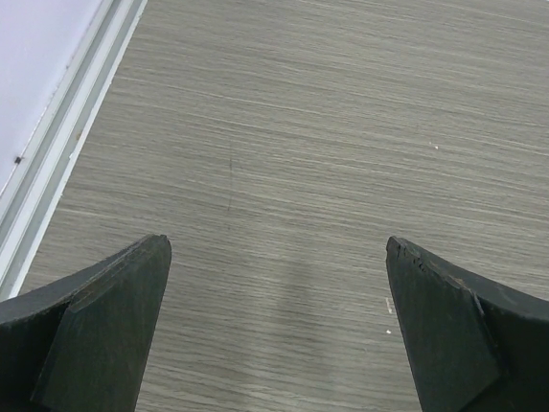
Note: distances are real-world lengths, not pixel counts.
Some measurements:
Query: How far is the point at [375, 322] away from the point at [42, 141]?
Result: roughly 12.3 inches
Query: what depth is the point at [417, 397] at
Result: roughly 9.3 inches
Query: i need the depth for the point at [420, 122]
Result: roughly 12.8 inches
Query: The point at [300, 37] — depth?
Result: roughly 13.9 inches
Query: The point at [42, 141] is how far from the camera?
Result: roughly 13.0 inches
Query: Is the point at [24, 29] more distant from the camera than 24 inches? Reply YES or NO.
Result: NO
